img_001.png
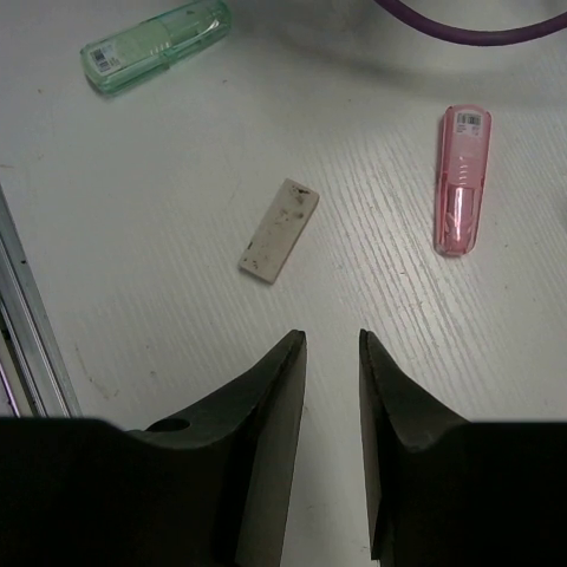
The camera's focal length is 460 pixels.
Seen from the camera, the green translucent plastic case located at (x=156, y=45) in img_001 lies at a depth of 0.252 m.
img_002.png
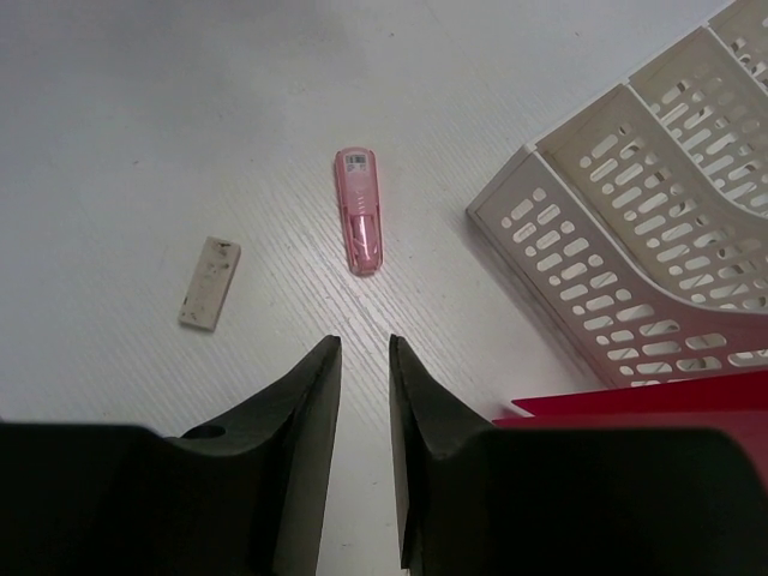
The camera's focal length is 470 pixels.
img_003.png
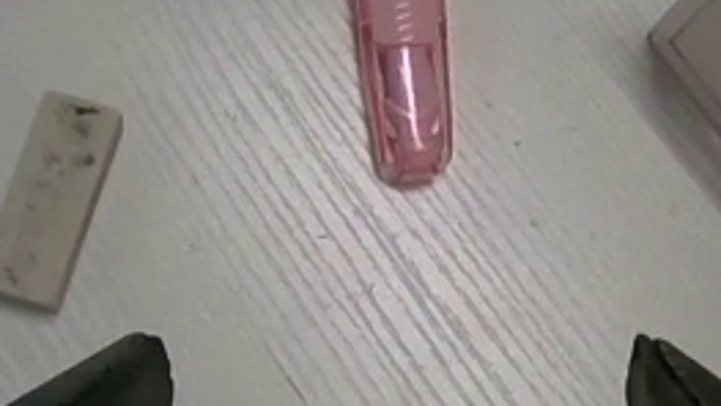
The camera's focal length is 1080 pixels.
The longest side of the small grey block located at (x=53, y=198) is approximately 0.056 m.
